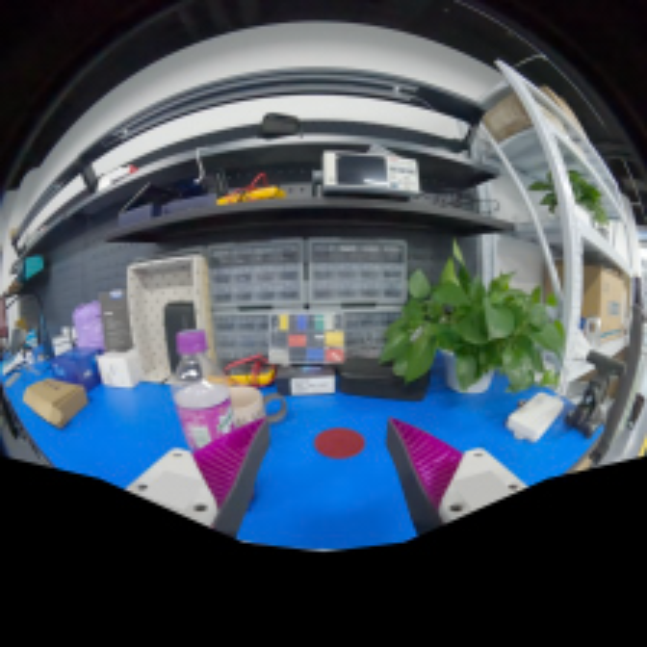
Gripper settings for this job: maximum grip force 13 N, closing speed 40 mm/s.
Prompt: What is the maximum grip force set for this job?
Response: 13 N

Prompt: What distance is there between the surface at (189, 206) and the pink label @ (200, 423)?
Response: 24.2 in

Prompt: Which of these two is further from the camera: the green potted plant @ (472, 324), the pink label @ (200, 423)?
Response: the green potted plant

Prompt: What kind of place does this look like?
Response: A workshop or lab bench

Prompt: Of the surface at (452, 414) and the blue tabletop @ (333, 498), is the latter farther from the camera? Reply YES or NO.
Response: NO

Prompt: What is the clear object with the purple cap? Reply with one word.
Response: Bottle

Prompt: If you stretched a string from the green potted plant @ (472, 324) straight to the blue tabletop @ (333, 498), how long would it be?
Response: 13.9 in

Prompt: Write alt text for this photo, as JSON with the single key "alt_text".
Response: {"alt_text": "Fisheye view of a workbench with a two-fingered gripper in front, a bottle, a mug, a leafy plant and shelves behind"}

